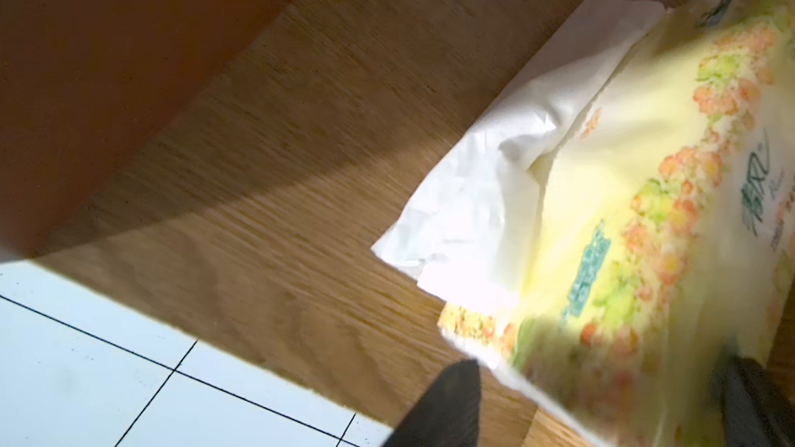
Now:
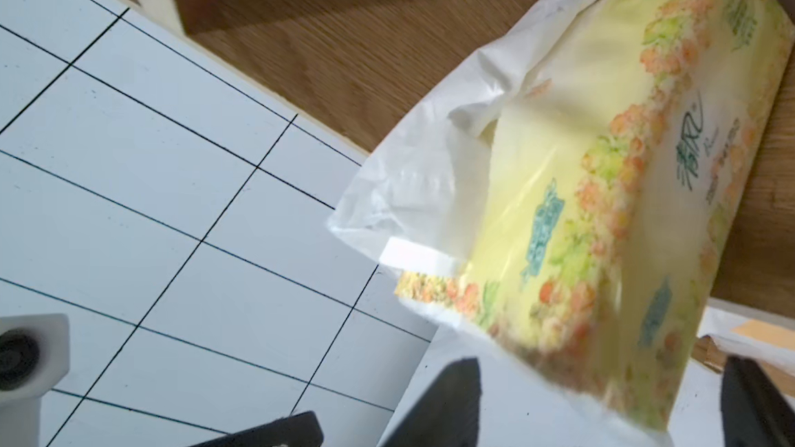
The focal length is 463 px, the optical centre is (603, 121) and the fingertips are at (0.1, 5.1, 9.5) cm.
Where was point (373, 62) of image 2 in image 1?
[314, 257]
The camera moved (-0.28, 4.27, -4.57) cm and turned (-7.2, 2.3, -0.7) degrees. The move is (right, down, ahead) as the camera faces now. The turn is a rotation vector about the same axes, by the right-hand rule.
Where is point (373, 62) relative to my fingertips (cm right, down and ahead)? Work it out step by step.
Match in image 1: (314, 257)
Lens distortion: small, but non-square pixels can throw off triangulation
Depth ≈ 18.9 cm
Right of the camera = (x - centre x) · depth / focal length = (373 - 603) · 18.9 / 463 = -9.4 cm
Down from the camera = (y - centre y) · depth / focal length = (62 - 121) · 18.9 / 463 = -2.4 cm
From the fingertips = (right, down, depth) - fingertips = (-9.4, -2.4, 18.9) - (0.1, 5.1, 9.5) = (-9.5, -7.5, 9.4) cm
Between the fingers? no
